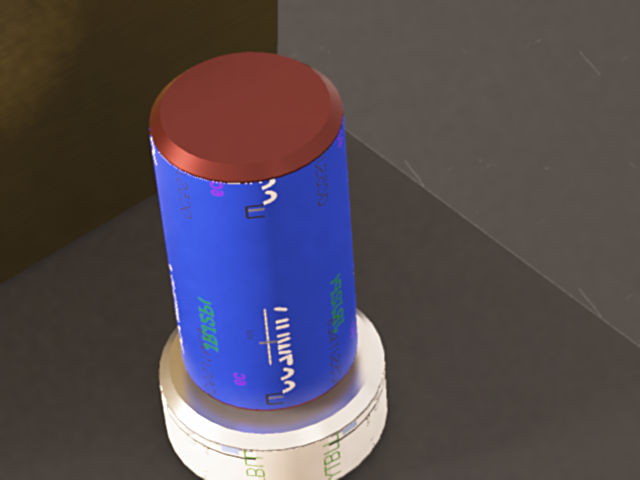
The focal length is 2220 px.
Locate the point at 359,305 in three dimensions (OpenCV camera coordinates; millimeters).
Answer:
(16, 27, 900)

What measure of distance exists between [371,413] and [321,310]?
0.198 feet

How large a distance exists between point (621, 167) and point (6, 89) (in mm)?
1531

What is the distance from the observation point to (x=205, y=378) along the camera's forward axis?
0.81 meters

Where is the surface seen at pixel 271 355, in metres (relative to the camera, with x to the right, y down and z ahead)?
(-0.017, 0.041, 0.789)

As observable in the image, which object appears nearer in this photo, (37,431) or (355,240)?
(37,431)

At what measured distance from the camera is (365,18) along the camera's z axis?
98.94 inches

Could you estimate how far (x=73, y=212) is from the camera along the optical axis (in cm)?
92.1

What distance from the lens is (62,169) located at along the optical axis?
0.90 m

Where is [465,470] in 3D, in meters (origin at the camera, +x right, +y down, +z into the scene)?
(0.055, 0.087, 0.835)

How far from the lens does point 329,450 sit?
81.6 centimetres

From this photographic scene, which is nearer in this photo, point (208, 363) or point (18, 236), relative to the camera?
point (208, 363)

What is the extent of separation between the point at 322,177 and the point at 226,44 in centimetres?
18.9

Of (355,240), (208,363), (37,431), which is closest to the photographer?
(208,363)

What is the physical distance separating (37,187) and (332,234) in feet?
0.57

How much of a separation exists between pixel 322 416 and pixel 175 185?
4.60 inches

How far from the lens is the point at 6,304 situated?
91.2 centimetres

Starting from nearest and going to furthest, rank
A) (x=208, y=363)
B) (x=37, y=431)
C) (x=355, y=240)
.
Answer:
1. (x=208, y=363)
2. (x=37, y=431)
3. (x=355, y=240)

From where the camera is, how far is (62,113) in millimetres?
876

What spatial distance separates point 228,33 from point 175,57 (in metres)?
0.03

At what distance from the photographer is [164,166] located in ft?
2.45

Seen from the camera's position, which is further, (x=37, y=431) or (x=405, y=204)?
(x=405, y=204)

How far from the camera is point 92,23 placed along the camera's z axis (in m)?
0.85
